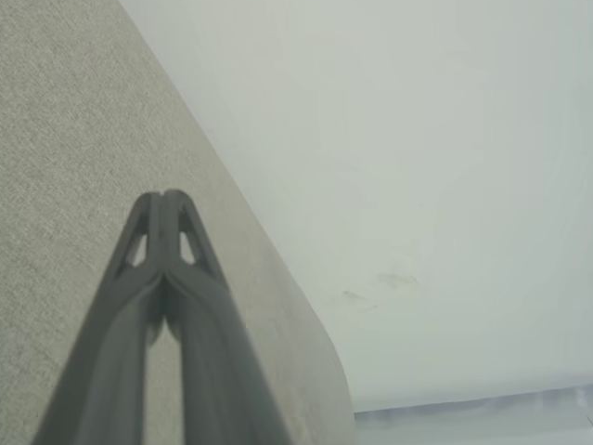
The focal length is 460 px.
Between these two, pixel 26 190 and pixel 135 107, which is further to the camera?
pixel 135 107

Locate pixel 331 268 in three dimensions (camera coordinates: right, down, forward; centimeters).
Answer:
(6.3, 8.5, 93.7)

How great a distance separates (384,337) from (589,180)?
50.0cm

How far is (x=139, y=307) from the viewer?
0.237 ft

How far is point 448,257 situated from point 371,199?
20.8 cm

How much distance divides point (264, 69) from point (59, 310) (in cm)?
51.3

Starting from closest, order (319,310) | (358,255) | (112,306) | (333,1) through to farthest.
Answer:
(112,306), (333,1), (358,255), (319,310)

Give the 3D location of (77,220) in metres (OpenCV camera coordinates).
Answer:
(-0.116, 0.000, 0.228)

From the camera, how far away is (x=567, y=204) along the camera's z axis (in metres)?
0.851

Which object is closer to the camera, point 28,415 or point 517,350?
point 28,415

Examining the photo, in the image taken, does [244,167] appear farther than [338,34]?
Yes

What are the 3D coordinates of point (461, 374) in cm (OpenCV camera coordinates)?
(36.7, 34.5, 120.0)

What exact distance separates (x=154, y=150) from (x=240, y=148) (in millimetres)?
396

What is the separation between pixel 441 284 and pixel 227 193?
0.623m

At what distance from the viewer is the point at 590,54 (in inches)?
26.26

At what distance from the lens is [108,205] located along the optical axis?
25.8cm

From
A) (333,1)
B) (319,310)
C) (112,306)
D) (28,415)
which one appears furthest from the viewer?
(319,310)

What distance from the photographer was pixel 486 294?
1.003 meters

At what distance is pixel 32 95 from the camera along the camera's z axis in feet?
0.709

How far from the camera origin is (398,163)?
0.770 metres

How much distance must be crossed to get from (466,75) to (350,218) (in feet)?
0.973

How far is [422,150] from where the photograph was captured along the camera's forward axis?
0.757 metres

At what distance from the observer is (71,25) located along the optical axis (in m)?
0.276
